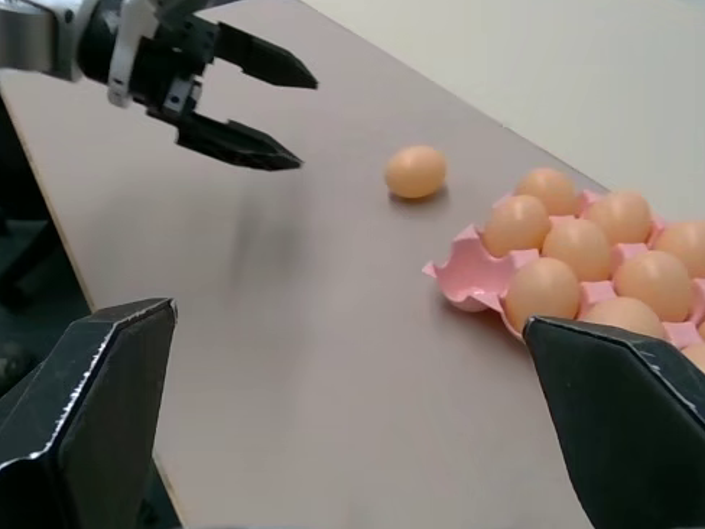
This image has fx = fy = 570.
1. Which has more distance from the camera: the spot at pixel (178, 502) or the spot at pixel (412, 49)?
The spot at pixel (412, 49) is further away.
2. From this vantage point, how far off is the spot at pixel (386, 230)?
It's 16.4 in away.
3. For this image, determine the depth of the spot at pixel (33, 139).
I'd estimate 19.8 in.
